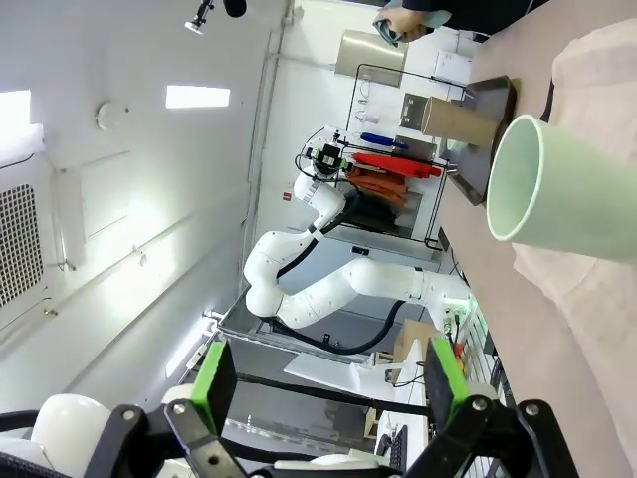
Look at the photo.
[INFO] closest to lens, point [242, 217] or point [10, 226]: Point [10, 226].
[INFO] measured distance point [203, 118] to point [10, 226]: 2.0 metres.
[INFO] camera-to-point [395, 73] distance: 3.8 metres.
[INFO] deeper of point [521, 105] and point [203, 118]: Point [203, 118].
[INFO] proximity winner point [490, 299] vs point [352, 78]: Point [490, 299].
